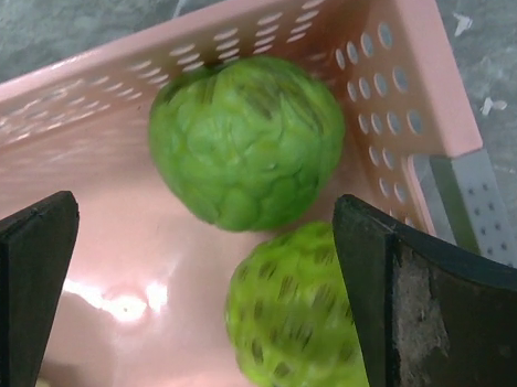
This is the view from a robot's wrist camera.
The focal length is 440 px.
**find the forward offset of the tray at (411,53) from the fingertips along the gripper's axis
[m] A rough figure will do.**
About 0.02 metres.

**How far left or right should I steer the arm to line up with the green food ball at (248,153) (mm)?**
Right by 12 millimetres.

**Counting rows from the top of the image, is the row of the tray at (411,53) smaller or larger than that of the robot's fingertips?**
Smaller.

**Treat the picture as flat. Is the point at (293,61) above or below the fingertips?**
Above.

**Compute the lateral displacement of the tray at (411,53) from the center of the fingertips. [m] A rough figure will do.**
Right by 0.06 metres.

